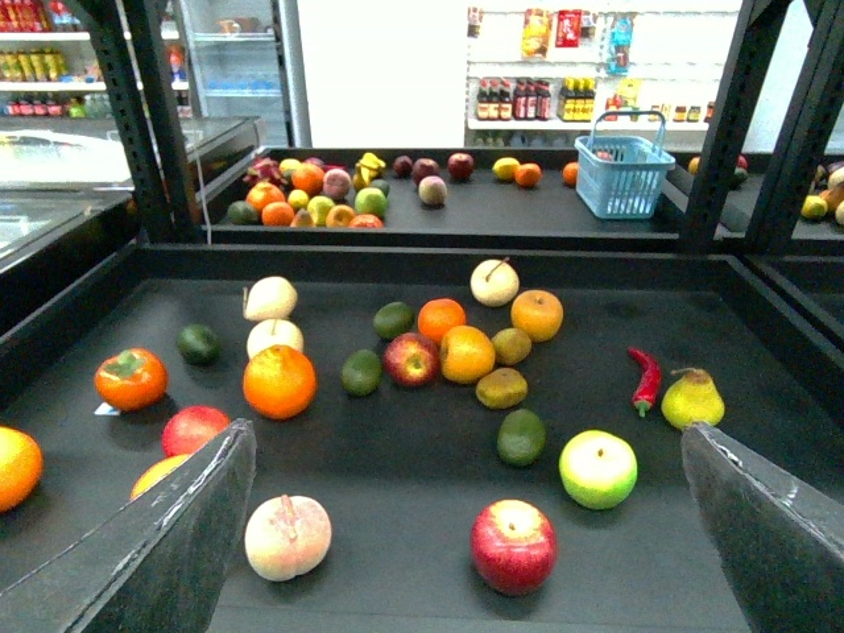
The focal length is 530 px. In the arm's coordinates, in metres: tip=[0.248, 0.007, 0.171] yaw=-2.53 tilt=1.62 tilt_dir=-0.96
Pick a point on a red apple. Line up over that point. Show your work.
Red apple: pixel (514, 540)
Going straight down, the gripper lands: below the image
Gap right in the image ≈ 0.070 m
Gap up in the image ≈ 0.261 m
Image right, in the arm's axes = (cos(yaw), sin(yaw)) = (cos(-2.53), sin(-2.53)) = (-0.819, -0.574)
Image up, in the arm's axes = (-sin(yaw), cos(yaw)) = (0.574, -0.819)
Move = gap right * image right + gap up * image up = 0.070 * (-0.819, -0.574) + 0.261 * (0.574, -0.819) = (0.092, -0.254) m
Target = tip + move = (0.248, 0.007) + (0.092, -0.254) = (0.340, -0.247) m
Length of the move = sqrt(0.092^2 + (-0.254)^2) = 0.270 m
Lined up before the move (within 0.02 m)? 0.270 >= 0.02, so no
